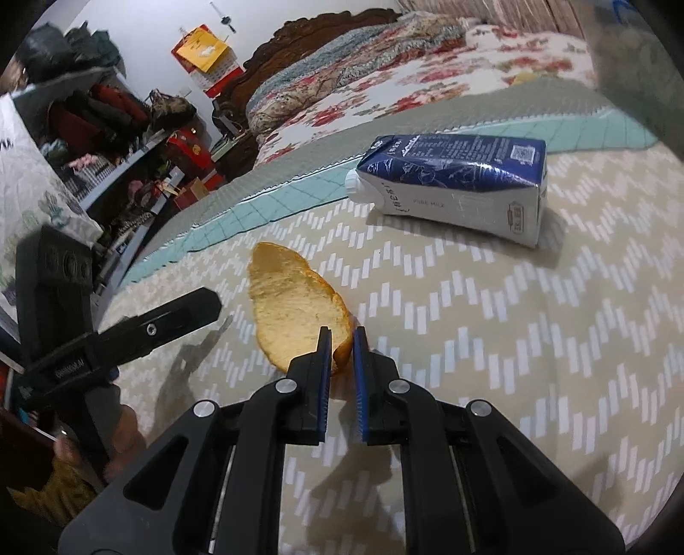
Q1. Estimate the distance between the camera and the spot at pixel column 228, row 172.
A1. 1.758 metres

Q2. Now find how far the spot at pixel column 225, row 76 is from the spot at pixel column 228, row 172.
A2. 0.899 metres

Q3. how far away is the spot at pixel column 299, row 462 from the camera in this shot
A3. 0.110 metres

Q4. How far into the scene is the spot at pixel column 146, row 440, counting from the camera?
A4. 0.165 metres

Q5. Now find how far the spot at pixel column 299, row 462 is from the spot at pixel column 146, row 440.
A5. 0.189 metres

Q6. From where the camera stands, is the spot at pixel column 537, row 258 or the spot at pixel column 443, row 412 closer?
A6. the spot at pixel column 443, row 412

Q7. Which object, the spot at pixel column 225, row 76 or the spot at pixel column 270, row 220, has more distance to the camera?
A7. the spot at pixel column 225, row 76

